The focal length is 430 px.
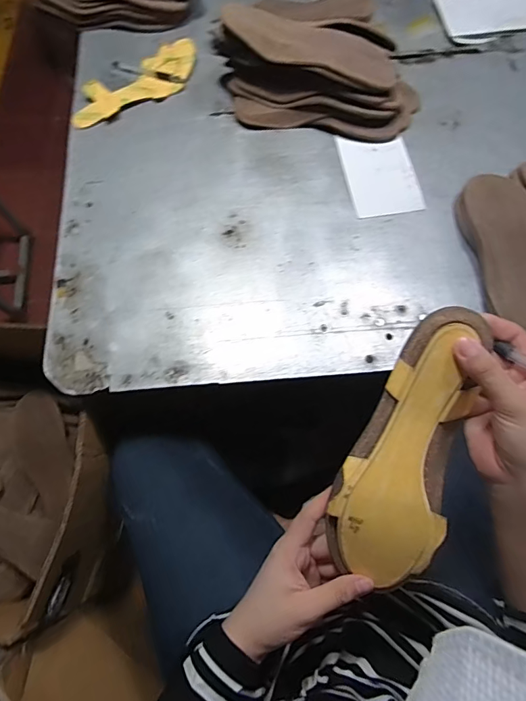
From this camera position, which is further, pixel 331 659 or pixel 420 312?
pixel 420 312

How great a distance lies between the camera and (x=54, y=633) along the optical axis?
58.2cm

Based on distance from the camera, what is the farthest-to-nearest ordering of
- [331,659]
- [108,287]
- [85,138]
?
[85,138], [108,287], [331,659]

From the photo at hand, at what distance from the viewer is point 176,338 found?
1.855 ft

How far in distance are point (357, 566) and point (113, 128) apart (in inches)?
27.98

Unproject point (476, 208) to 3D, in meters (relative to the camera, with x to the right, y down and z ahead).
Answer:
(0.290, -0.194, 0.586)

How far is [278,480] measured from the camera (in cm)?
80.2

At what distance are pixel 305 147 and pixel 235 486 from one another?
20.46 inches

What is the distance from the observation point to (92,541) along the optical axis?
0.641m

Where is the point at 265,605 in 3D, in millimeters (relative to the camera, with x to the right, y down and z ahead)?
(2, 208, 351)

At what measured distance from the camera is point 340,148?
672 mm

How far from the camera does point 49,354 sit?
0.563m

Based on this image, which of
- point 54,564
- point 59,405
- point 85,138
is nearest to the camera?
point 54,564

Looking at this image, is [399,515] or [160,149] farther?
[160,149]

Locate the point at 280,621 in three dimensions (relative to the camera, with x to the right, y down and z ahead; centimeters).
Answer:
(1.4, 21.8, 34.5)

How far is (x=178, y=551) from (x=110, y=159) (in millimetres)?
583

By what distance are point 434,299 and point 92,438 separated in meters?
0.506

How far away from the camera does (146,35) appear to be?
755 mm

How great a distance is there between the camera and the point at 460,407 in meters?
0.335

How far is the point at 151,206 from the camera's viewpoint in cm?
64.3

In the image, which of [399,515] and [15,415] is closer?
[399,515]

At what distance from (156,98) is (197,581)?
2.391 ft

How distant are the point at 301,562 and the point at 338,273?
0.376 meters
